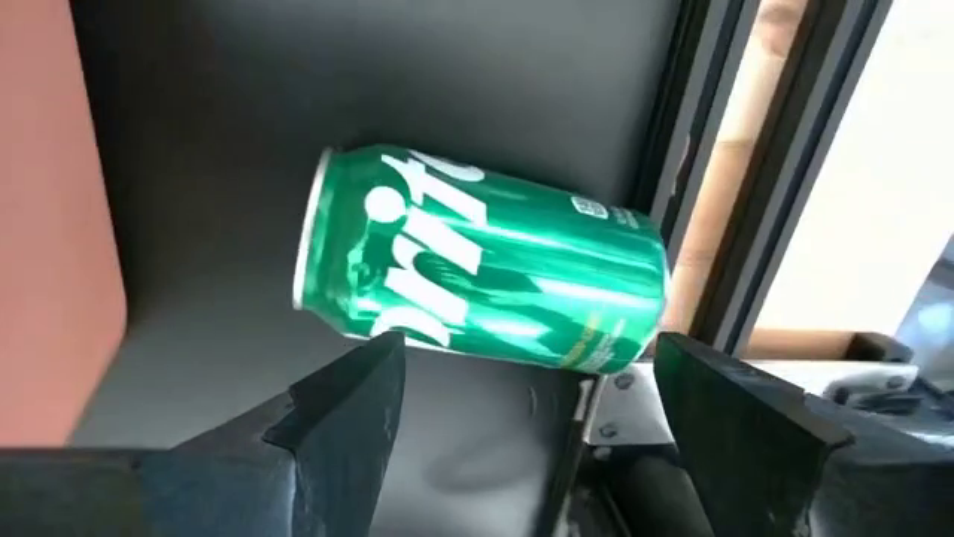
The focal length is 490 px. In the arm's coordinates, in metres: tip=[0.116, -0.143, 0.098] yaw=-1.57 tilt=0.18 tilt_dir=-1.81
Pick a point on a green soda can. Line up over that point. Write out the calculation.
Green soda can: at (455, 254)
Where the gripper would land: (489, 267)
Offset right in the image ≈ -0.011 m
Offset up in the image ≈ 0.005 m
Image right, in the arm's axes = (cos(yaw), sin(yaw)) = (cos(-1.57), sin(-1.57)) = (0.001, -1.000)
Image up, in the arm's axes = (-sin(yaw), cos(yaw)) = (1.000, 0.001)
Move = offset right · image right + offset up · image up = -0.011 · (0.001, -1.000) + 0.005 · (1.000, 0.001) = (0.005, 0.011) m
New position = tip + move = (0.116, -0.143) + (0.005, 0.011) = (0.121, -0.132) m
Distance to move = √(0.005² + 0.011²) = 0.012 m
Lined up before the move (within 0.02 m)? 0.012 < 0.02, so yes
